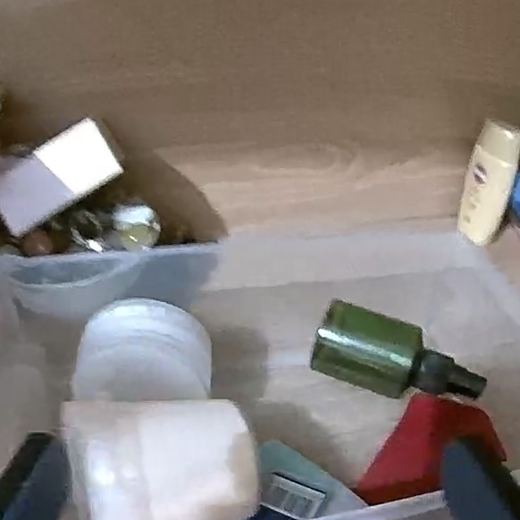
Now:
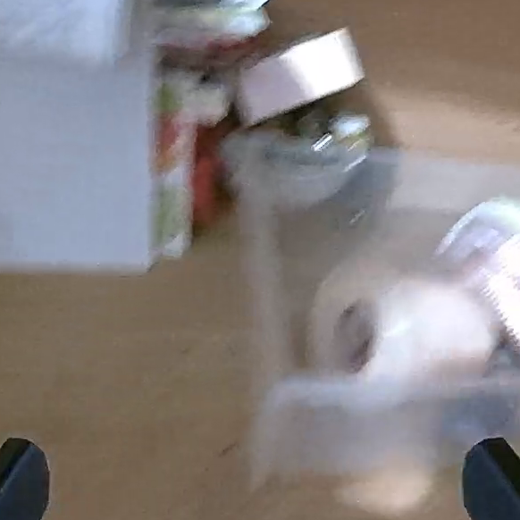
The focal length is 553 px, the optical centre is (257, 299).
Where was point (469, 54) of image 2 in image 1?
[280, 102]
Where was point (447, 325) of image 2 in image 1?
[184, 463]
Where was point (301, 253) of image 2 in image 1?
hidden
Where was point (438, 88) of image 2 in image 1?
[250, 147]
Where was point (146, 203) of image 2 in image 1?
out of view
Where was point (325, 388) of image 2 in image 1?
out of view
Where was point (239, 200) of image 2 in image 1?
hidden
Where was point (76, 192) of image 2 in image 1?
out of view
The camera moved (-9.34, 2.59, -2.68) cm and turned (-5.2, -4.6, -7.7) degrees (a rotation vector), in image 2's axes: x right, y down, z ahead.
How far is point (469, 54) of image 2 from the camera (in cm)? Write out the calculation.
Match in image 1: (280, 102)
Lens distortion: too large to triangulate
Depth: about 35.2 cm
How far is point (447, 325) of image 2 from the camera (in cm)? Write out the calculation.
Match in image 1: (184, 463)
Lens distortion: too large to triangulate
Depth: about 21.5 cm
